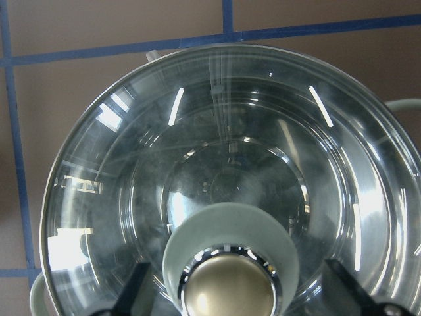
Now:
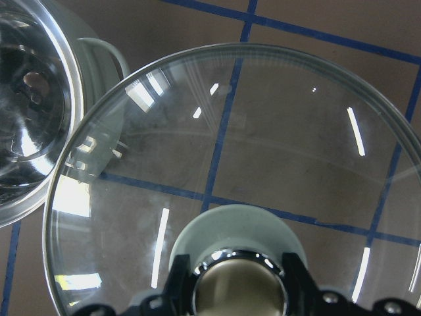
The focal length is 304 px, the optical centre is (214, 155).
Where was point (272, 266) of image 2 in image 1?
moved
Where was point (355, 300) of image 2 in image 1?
out of view
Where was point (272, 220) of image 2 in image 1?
moved
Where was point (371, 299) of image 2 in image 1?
out of view
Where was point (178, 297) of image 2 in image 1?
on the gripper
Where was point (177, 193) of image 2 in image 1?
out of view
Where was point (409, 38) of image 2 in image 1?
out of view
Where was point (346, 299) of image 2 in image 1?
on the gripper
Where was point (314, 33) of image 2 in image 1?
out of view
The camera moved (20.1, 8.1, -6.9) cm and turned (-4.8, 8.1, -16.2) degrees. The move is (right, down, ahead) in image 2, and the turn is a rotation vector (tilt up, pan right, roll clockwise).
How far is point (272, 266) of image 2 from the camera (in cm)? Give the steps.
In image 1: it moved, so can't triangulate
Estimated depth ≈ 13.1 cm
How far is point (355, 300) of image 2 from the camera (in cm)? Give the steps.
In image 1: out of view, so can't triangulate
Estimated depth ≈ 40.8 cm
